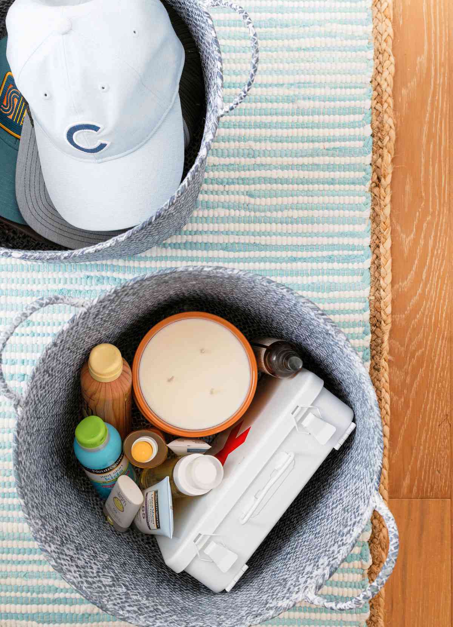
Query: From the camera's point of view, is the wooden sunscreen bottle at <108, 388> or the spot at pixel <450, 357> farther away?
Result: the spot at pixel <450, 357>
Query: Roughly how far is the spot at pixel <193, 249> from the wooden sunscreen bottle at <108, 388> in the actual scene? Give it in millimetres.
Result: ~238 millimetres
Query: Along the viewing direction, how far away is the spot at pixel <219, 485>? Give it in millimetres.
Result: ~844 millimetres
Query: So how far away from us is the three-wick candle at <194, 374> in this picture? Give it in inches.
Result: ~34.3 inches
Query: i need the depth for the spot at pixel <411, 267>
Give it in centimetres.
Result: ~107.0 centimetres
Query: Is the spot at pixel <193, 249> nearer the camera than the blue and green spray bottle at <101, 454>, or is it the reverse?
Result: the blue and green spray bottle at <101, 454>
